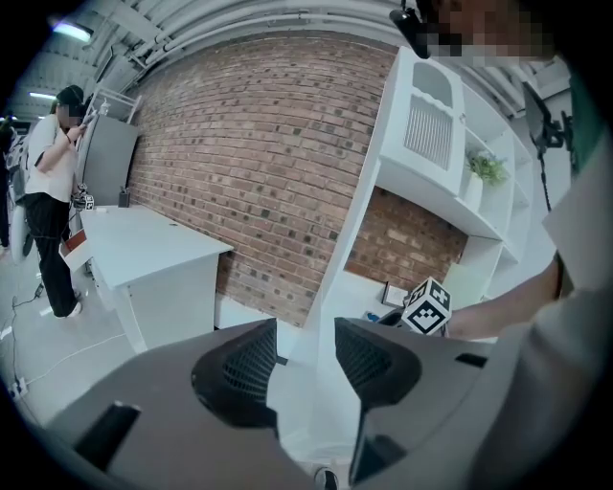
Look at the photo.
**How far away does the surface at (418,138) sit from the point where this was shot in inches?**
It's about 12.6 inches away.

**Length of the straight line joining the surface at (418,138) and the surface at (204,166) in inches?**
That's roughly 43.6 inches.

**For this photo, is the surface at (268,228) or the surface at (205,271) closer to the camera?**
The surface at (205,271) sits closer.

